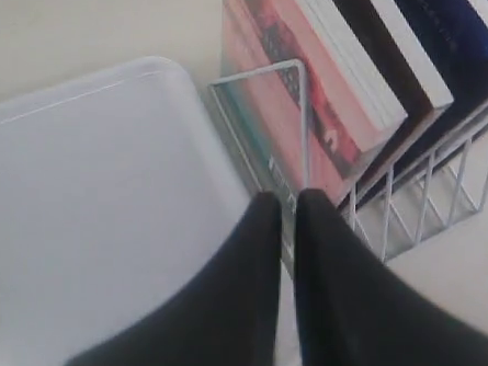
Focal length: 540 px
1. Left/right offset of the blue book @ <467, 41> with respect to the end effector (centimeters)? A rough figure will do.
right 9 centimeters
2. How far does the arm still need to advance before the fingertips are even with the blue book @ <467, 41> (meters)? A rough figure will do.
0.17 meters
